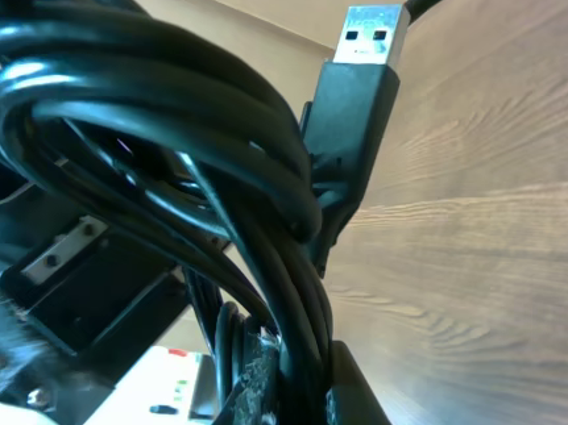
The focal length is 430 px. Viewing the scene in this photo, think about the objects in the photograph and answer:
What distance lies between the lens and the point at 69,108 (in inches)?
2.77

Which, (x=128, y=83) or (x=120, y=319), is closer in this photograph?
(x=128, y=83)

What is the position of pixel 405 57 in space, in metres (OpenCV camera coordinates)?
(0.244, -0.312, 0.834)

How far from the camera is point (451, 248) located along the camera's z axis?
0.559 m

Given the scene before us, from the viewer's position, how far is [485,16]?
23.66 inches

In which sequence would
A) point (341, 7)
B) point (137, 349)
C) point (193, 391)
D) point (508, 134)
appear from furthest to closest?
point (193, 391), point (341, 7), point (508, 134), point (137, 349)

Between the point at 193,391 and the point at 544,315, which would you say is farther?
the point at 193,391

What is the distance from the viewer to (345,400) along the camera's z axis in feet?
0.218

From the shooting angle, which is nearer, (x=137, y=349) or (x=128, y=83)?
(x=128, y=83)

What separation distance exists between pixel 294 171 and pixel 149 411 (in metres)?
3.680

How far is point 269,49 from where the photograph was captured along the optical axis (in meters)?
1.009

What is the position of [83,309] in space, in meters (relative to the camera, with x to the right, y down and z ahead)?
(-0.082, 0.040, 0.183)

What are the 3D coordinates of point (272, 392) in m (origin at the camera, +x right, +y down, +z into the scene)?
(-0.002, 0.030, 0.071)

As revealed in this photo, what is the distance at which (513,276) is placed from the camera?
1.459 feet

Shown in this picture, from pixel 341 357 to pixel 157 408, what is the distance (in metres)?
3.647

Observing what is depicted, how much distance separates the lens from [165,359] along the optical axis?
3.361m

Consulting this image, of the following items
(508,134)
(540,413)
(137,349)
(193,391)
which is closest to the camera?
(137,349)

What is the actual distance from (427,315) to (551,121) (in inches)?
11.50

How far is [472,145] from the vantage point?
1.850 feet

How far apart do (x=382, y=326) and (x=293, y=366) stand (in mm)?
643

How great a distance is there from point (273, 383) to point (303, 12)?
90.6 cm

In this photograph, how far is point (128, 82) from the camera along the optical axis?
0.210 feet

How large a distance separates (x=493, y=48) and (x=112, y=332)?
0.596 metres
